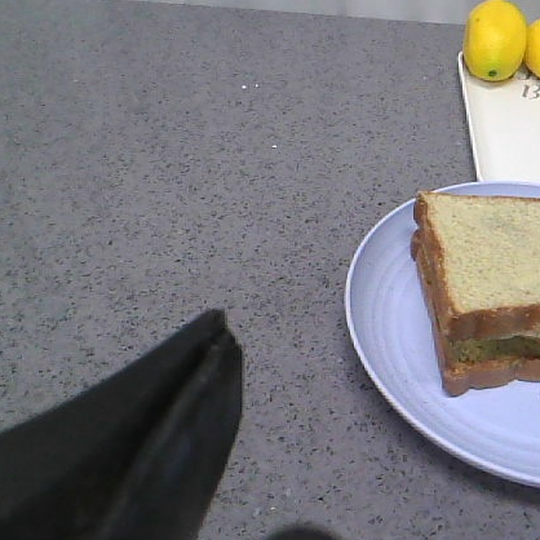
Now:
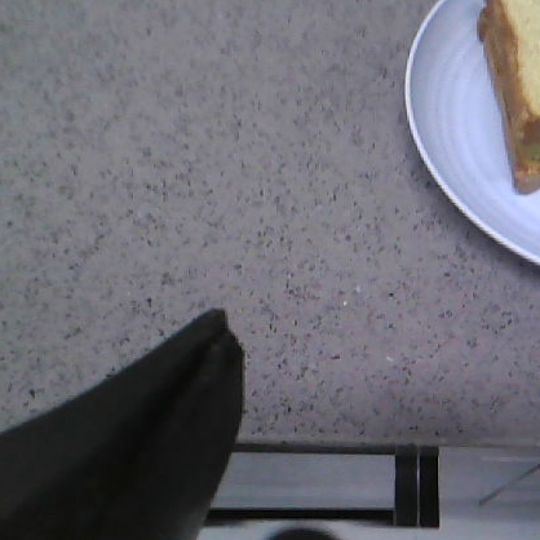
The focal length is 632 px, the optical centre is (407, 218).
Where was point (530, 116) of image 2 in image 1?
[454, 314]
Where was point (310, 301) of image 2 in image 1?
[237, 506]
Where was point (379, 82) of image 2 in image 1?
[321, 291]
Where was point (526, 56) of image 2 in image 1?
[451, 265]
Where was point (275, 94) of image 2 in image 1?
[223, 301]
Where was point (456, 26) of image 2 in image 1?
[392, 245]
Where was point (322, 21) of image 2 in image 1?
[273, 238]
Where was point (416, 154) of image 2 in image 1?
[353, 355]
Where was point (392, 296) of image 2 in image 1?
[321, 500]
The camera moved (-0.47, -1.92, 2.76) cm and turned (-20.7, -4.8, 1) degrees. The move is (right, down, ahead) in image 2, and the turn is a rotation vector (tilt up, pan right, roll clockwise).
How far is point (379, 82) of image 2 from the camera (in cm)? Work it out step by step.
Same point in image 1: (321, 291)
Lens distortion: small
With the camera's turn undone = (321, 291) rotated by (20.7, 4.8, -1) degrees = (373, 60)
Disparity in y = 60 - 82 = -22 px
Pixels from centre = 60 - 218 = -158 px
Depth = (focal length · move down - pixels from centre · move ahead) / disparity = (632 · (-1.92) - (-158) · 2.76) / (-22) = (-1213.44 - (-436.08)) / (-22) = -777.36 / (-22) = 35.3 cm
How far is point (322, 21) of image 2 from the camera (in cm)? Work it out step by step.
Same point in image 1: (273, 238)
Lens distortion: small
With the camera's turn undone = (273, 238) rotated by (20.7, 4.8, -1) degrees = (321, 5)
Disparity in y = 5 - 21 = -16 px
Pixels from centre = 5 - 218 = -213 px
Depth = (focal length · move down - pixels from centre · move ahead) / disparity = (632 · (-1.92) - (-213) · 2.76) / (-16) = (-1213.44 - (-587.88)) / (-16) = -625.56 / (-16) = 39.1 cm
